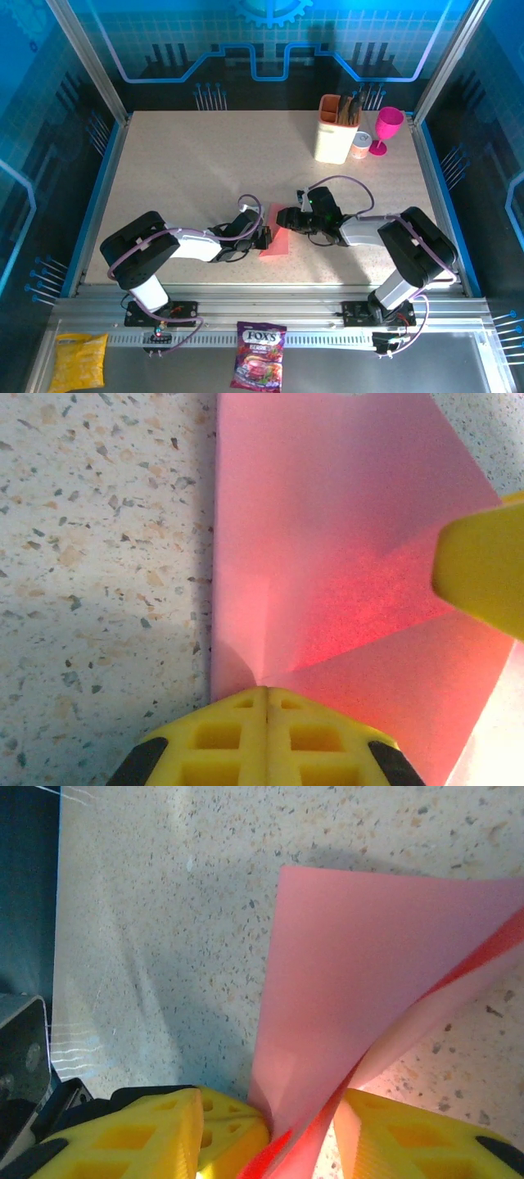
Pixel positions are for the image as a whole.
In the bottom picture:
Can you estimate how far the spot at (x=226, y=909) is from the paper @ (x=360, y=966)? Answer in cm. 8.9 cm.
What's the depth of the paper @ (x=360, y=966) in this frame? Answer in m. 0.111 m.
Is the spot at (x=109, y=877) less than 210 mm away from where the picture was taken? Nope.
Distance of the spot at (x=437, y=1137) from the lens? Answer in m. 0.066 m.
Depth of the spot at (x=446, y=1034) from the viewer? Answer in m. 0.092 m.
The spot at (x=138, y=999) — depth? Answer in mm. 265 mm.
